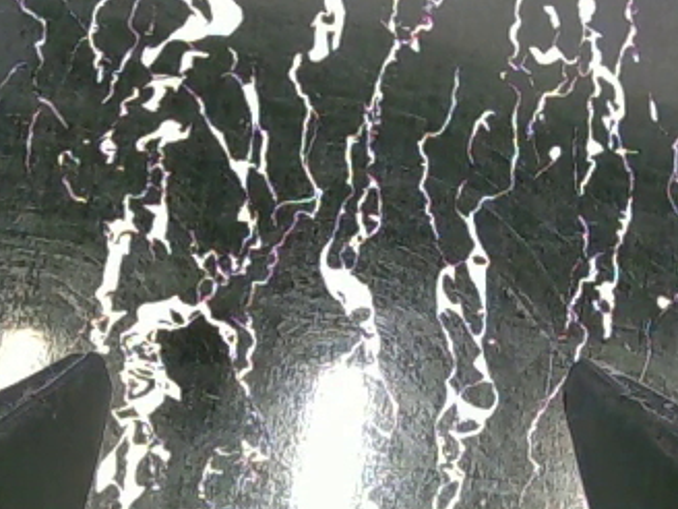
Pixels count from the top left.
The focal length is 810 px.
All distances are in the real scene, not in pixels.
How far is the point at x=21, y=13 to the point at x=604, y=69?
0.27m
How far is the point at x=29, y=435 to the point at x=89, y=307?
0.23m
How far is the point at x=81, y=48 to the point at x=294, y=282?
0.13m
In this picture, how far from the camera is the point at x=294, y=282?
0.35m
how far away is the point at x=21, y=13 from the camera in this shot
0.34m
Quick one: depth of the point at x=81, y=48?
0.35m
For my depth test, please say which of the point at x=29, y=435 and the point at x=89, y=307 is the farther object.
the point at x=89, y=307
